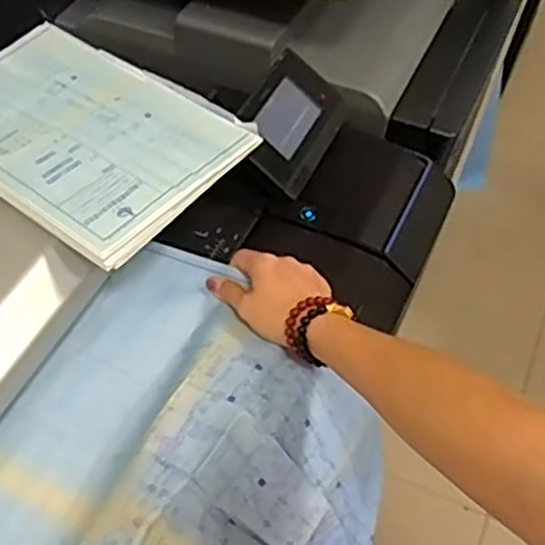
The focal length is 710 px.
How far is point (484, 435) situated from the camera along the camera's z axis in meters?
0.389

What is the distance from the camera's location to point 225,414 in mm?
553

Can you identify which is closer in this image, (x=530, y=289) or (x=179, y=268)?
(x=179, y=268)

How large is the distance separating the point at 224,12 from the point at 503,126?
4.202 ft

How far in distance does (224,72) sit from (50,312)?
1.792 feet

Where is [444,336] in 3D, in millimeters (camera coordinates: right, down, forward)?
(437, 170, 1900)

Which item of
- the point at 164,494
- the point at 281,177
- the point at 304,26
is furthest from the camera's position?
the point at 304,26

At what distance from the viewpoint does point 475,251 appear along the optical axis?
2.037 metres

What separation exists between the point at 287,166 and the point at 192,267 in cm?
15.2

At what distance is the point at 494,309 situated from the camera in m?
1.975

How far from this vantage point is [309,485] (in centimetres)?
56.9

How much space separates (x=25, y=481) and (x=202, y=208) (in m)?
0.341

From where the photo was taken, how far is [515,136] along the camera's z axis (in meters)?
2.121

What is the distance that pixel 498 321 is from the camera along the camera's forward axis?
6.440 ft

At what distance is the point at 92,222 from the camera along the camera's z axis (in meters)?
0.595

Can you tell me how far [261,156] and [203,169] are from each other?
0.105 metres

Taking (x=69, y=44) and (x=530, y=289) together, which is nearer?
(x=69, y=44)

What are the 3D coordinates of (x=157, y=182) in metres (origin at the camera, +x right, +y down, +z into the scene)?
(-0.102, -0.079, 0.636)

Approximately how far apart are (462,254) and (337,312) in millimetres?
1505

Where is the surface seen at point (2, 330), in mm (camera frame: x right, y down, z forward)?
(-227, 48, 578)

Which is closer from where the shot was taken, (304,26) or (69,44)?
(69,44)

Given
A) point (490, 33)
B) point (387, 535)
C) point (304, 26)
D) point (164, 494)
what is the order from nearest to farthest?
point (164, 494)
point (304, 26)
point (490, 33)
point (387, 535)

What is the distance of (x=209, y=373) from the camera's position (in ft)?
1.919
